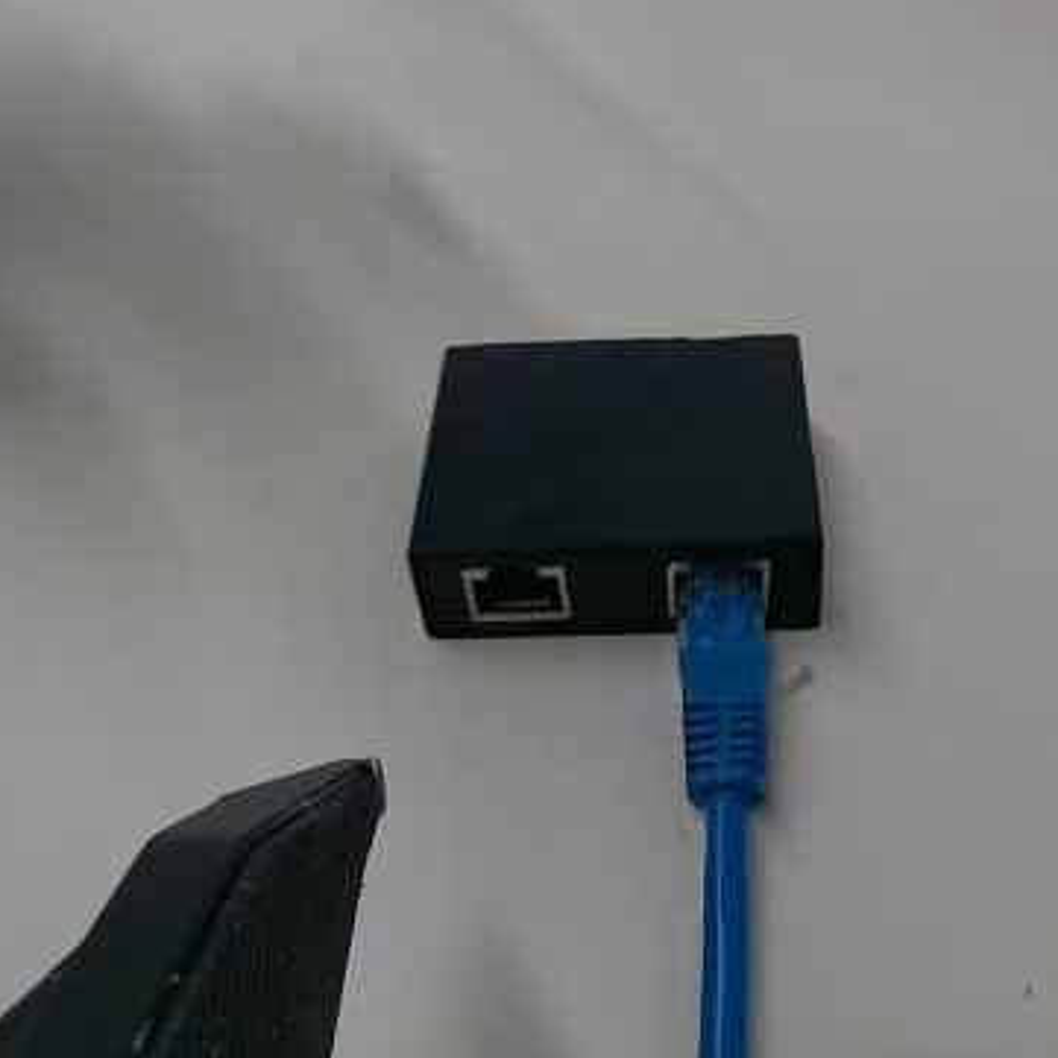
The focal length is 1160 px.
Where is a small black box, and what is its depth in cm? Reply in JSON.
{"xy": [596, 470], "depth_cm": 16.8}
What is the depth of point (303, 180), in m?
0.253
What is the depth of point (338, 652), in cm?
17.0
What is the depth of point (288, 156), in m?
0.259
